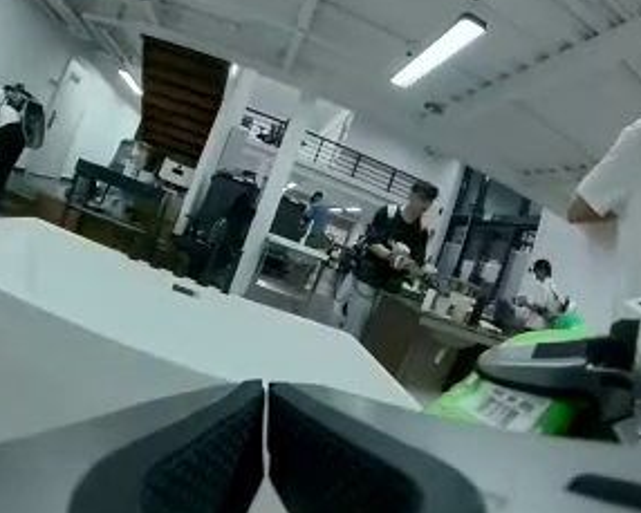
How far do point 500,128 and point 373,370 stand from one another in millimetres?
3754

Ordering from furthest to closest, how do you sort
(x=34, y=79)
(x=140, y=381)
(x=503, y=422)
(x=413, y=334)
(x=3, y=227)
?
1. (x=34, y=79)
2. (x=413, y=334)
3. (x=3, y=227)
4. (x=140, y=381)
5. (x=503, y=422)

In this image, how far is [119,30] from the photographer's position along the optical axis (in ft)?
11.376

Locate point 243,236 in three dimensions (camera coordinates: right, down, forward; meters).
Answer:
(-0.870, -0.222, 3.738)

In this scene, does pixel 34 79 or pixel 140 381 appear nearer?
pixel 140 381

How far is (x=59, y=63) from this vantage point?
11.337 feet

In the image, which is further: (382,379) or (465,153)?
(465,153)

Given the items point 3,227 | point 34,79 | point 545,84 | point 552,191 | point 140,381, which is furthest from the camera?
point 552,191

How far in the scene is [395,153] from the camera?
6.986 meters

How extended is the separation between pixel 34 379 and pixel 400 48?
3.503 meters

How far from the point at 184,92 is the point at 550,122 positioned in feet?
15.320

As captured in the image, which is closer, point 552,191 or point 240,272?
point 240,272

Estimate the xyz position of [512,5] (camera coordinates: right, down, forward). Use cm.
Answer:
(141.1, -168.1, 188.3)

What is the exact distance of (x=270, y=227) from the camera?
396.4 cm

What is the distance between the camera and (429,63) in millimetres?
2454

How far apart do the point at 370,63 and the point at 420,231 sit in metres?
1.975

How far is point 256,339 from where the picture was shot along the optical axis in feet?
3.988

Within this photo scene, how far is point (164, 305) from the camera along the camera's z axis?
116.5cm

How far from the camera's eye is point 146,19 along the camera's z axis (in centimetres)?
311.3

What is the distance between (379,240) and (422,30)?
184.1 centimetres

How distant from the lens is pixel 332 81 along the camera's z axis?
3804mm

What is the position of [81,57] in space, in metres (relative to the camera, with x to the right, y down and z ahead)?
(-3.449, -2.925, 3.663)

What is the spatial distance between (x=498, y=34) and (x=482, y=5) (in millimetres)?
333
